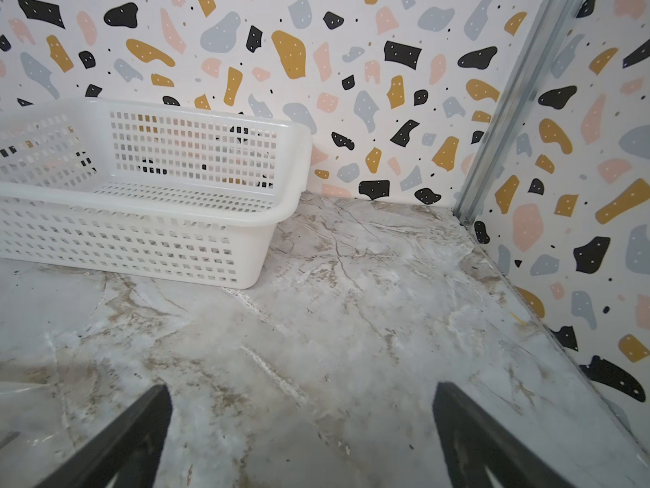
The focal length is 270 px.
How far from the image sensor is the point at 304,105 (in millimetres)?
427

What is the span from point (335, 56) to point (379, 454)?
1.434 ft

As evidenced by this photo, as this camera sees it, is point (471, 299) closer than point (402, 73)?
Yes

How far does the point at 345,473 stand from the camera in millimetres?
174

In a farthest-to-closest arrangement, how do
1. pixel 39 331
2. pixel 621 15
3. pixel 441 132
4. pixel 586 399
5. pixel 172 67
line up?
pixel 441 132 > pixel 172 67 > pixel 621 15 > pixel 586 399 > pixel 39 331

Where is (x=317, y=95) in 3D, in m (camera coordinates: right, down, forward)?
(-0.013, -0.215, 0.420)

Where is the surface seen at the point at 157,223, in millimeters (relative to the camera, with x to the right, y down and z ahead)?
(-130, -15, 202)

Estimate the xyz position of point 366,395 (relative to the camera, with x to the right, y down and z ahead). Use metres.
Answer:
(0.031, 0.109, 0.214)

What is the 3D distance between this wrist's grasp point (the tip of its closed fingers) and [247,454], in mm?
115

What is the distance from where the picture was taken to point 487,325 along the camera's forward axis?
291 millimetres

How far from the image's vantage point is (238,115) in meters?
0.39

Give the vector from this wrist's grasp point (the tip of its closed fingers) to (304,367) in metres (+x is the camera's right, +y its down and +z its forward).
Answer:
(-0.009, 0.044, 0.128)

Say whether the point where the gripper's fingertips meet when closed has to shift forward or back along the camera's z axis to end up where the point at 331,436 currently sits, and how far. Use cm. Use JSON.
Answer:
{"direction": "forward", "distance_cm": 9.3}

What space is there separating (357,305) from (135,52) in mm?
454

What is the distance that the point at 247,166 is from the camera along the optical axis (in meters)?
0.41

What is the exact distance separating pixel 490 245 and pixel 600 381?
8.40 inches

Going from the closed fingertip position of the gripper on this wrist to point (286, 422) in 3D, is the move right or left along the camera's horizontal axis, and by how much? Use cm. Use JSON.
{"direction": "left", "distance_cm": 1.9}

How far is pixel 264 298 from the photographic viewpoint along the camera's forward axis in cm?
27.1

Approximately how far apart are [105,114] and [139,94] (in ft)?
0.19

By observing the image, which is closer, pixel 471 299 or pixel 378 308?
pixel 378 308

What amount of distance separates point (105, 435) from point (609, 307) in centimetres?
42.4

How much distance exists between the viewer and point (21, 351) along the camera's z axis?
0.637ft

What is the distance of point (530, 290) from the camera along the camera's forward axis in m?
0.40

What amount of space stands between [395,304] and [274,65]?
1.164ft

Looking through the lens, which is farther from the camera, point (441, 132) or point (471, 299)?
point (441, 132)

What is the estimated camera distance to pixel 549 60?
1.276 feet

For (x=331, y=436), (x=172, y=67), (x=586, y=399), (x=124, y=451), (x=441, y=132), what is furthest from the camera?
(x=441, y=132)
